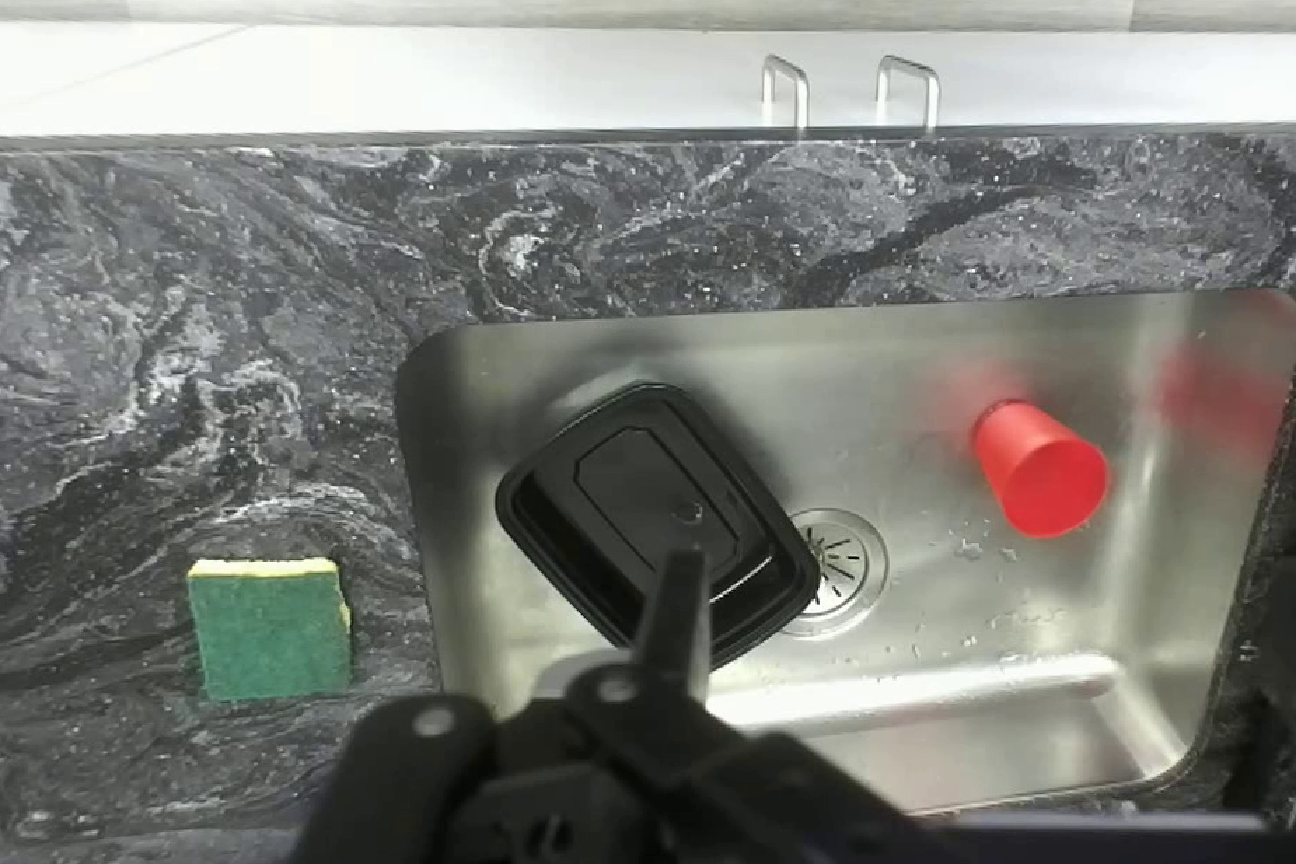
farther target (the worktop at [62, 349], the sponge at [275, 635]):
The sponge.
